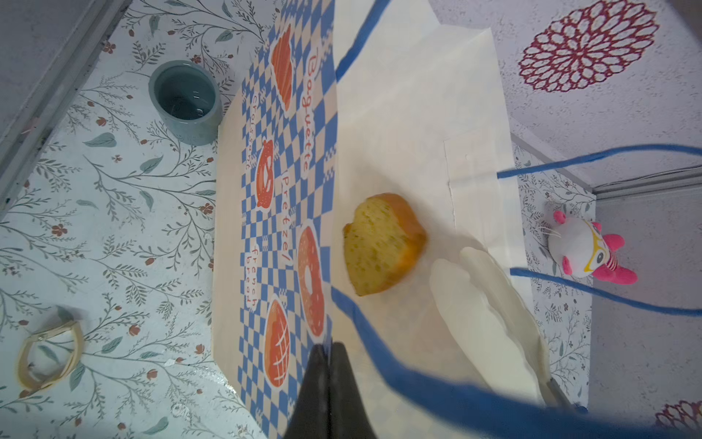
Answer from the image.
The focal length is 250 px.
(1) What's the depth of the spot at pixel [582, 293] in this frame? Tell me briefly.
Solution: Maybe 62.3 cm.
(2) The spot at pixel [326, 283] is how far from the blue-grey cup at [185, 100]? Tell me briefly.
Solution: roughly 37.7 cm
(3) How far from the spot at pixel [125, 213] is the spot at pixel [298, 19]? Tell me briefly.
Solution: Just about 33.5 cm.
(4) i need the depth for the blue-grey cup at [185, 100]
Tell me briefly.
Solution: The camera is 35.3 cm from the blue-grey cup at [185, 100].
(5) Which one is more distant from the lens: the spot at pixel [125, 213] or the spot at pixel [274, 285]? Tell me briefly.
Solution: The spot at pixel [125, 213], I'd say.
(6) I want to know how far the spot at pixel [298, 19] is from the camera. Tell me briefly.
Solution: 13.1 cm, roughly.
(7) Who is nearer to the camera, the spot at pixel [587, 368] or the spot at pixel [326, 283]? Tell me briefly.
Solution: Going with the spot at pixel [326, 283].
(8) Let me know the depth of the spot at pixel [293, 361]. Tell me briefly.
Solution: It's about 12.2 cm away.
